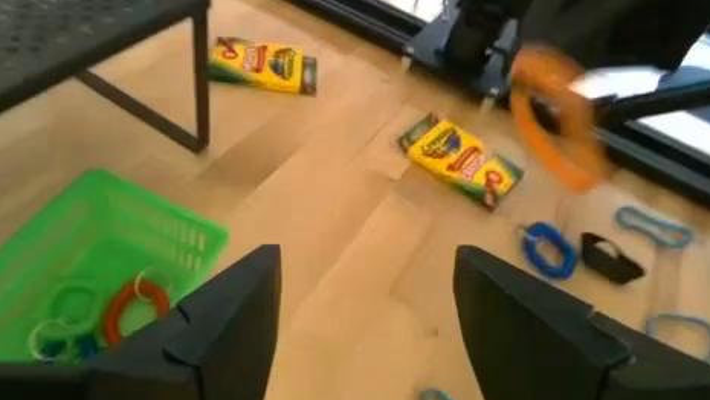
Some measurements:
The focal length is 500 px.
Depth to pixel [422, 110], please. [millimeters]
550 millimeters
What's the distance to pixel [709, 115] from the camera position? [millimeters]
675 millimeters
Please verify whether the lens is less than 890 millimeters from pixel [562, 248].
yes
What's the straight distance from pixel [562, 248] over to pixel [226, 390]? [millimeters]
439 millimeters
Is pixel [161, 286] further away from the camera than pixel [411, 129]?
no
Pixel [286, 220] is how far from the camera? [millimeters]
411 millimeters
